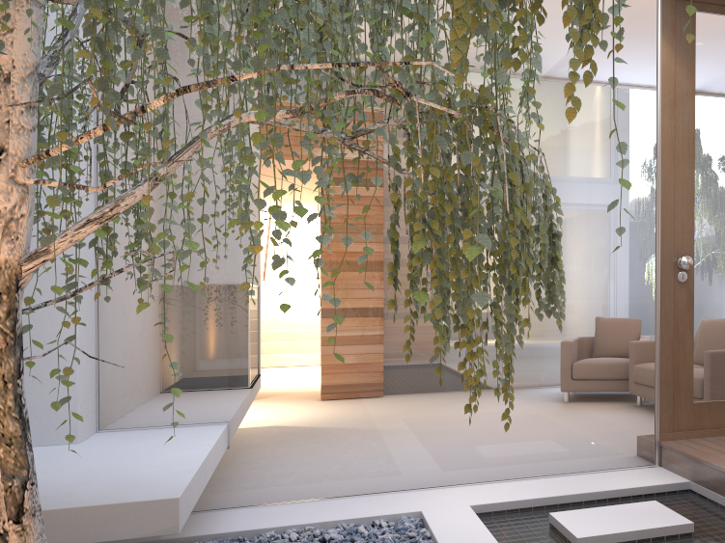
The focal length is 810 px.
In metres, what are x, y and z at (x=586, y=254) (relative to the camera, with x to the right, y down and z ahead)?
(1.11, -0.10, 4.12)

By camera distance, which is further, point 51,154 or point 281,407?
point 281,407

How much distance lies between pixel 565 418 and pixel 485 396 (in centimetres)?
44

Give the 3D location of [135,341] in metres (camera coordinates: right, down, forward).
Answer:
(-0.91, 0.31, 3.99)

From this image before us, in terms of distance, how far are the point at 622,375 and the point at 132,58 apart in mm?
3290

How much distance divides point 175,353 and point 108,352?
25cm

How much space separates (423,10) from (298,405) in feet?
9.03

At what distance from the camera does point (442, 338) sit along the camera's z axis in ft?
5.17

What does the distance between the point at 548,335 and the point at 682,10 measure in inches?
74.9

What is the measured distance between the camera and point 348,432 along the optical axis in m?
4.03

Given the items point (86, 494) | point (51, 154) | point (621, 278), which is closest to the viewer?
point (51, 154)

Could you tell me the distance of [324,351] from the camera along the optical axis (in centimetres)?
403

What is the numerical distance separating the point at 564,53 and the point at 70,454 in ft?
9.05

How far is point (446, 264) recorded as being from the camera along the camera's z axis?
7.32 feet

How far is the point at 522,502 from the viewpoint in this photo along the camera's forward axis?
3.67 metres

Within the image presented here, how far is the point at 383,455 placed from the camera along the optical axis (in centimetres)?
403

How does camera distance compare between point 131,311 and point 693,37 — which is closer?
point 693,37

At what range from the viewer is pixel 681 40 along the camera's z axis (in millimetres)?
4184

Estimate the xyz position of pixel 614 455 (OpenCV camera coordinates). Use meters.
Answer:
(1.28, 0.97, 4.09)

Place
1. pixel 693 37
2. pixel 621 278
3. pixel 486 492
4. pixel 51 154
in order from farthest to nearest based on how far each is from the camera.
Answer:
pixel 621 278
pixel 486 492
pixel 51 154
pixel 693 37

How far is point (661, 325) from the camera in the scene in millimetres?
4122

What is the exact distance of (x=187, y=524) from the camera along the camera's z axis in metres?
3.79

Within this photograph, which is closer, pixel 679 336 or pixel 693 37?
pixel 693 37
